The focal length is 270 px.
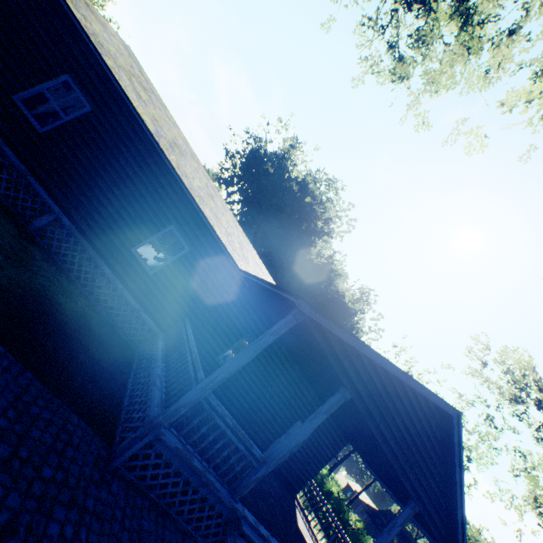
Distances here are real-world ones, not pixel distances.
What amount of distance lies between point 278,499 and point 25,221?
12.4 m

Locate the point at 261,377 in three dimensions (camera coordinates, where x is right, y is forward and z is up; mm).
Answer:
(-407, 11320, -4404)

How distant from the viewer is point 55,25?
7.61m

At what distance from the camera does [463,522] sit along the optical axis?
8031 millimetres

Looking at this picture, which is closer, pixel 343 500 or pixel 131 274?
pixel 131 274

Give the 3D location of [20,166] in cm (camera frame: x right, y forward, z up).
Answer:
(-705, 763, 295)

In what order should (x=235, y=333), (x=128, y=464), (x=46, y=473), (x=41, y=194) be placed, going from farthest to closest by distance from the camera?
(x=235, y=333) → (x=41, y=194) → (x=128, y=464) → (x=46, y=473)

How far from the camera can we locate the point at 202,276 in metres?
9.93

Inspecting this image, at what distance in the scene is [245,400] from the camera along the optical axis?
11.2 m

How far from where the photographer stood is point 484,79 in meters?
11.3

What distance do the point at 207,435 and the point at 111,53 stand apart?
11.4 meters

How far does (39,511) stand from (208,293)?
23.3ft

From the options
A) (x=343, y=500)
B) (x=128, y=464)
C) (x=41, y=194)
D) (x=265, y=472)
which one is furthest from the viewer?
(x=343, y=500)

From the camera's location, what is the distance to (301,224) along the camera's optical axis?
140 feet

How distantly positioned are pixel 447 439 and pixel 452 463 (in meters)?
0.61

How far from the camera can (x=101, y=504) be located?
164 inches

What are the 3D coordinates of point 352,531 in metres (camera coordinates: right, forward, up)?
(5.96, 19.98, -19.14)

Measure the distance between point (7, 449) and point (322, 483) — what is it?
27249 millimetres

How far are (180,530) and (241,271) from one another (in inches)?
249

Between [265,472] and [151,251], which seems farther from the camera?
[151,251]

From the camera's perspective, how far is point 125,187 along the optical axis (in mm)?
8711

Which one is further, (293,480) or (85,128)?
(293,480)

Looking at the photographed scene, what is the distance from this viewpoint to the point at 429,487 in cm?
823
